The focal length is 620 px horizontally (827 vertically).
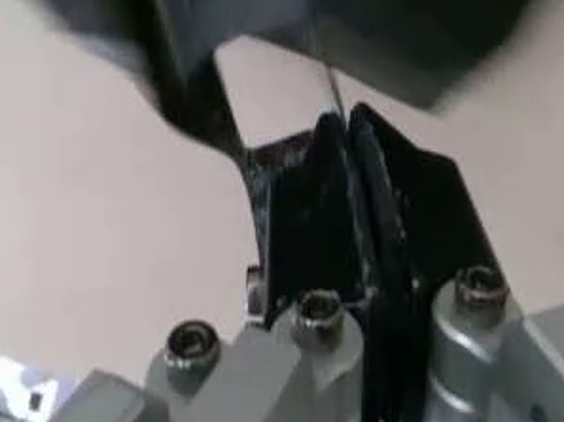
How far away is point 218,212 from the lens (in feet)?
1.626

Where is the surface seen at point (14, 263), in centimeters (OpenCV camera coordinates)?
(-23.7, 3.4, 54.5)

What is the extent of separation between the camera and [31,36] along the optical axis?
399 mm

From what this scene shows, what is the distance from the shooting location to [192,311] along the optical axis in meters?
0.578

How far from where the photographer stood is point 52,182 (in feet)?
1.579

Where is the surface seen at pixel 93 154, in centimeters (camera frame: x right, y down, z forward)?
(-14.2, -3.3, 46.3)

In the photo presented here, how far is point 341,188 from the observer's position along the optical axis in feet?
0.402

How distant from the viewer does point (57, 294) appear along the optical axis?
1.878ft

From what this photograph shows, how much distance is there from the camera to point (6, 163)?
1.544 feet

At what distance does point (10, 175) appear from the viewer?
0.478m

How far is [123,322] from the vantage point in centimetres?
59.3

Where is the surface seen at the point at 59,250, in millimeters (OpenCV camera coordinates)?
(-192, 25, 534)

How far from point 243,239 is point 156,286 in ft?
0.320
